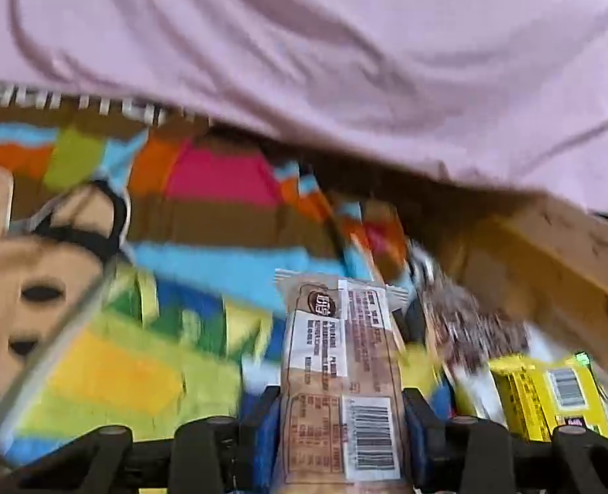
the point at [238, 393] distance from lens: 43.0 centimeters
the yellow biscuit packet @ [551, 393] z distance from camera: 19.4 centimeters
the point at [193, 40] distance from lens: 63.1 centimeters
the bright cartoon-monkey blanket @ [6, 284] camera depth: 41.4 centimeters
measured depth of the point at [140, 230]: 52.7 centimeters
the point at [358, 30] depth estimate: 62.1 centimeters
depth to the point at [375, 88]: 65.0 centimeters
